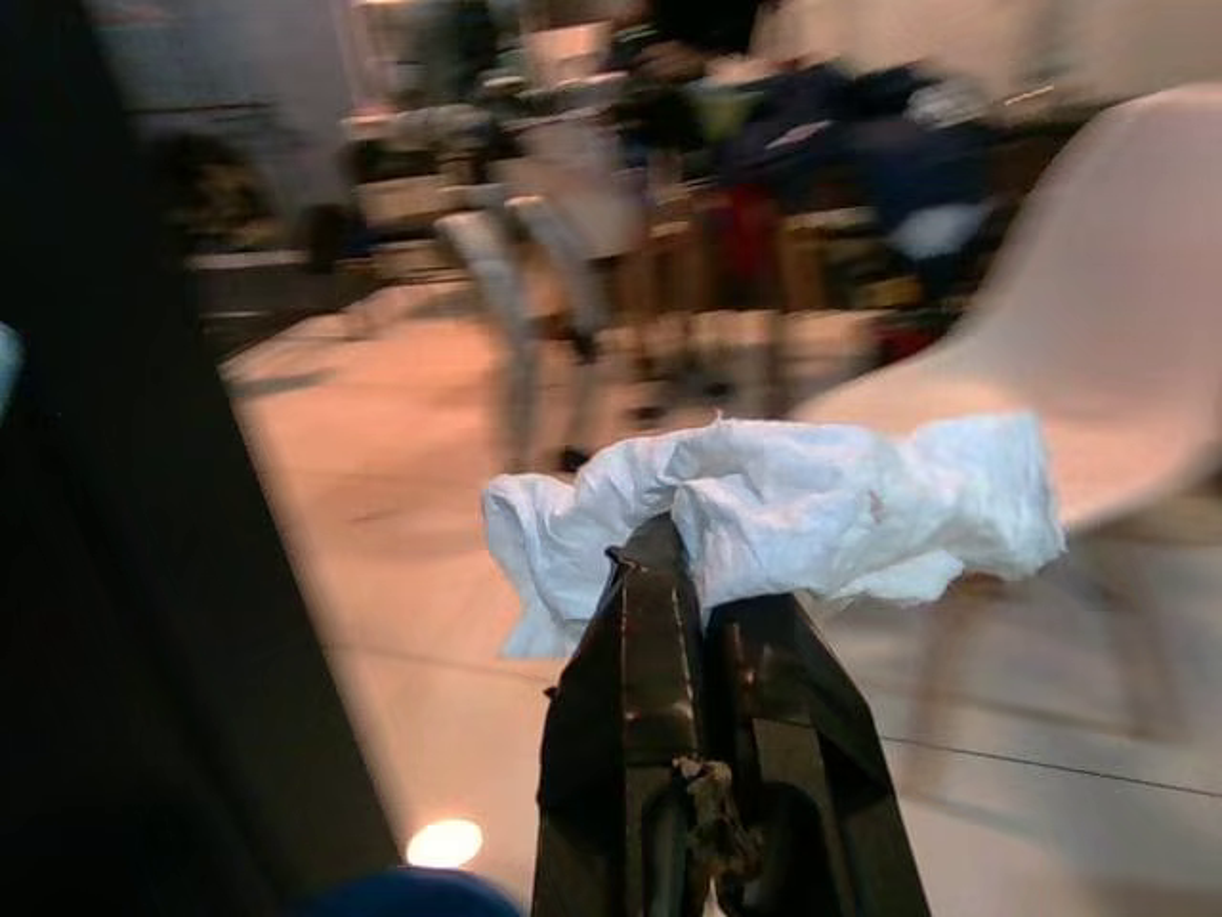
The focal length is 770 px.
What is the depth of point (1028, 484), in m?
0.097
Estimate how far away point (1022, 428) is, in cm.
10.2
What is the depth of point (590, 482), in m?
0.113
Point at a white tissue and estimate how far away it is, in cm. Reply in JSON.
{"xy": [783, 507], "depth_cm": 8.7}
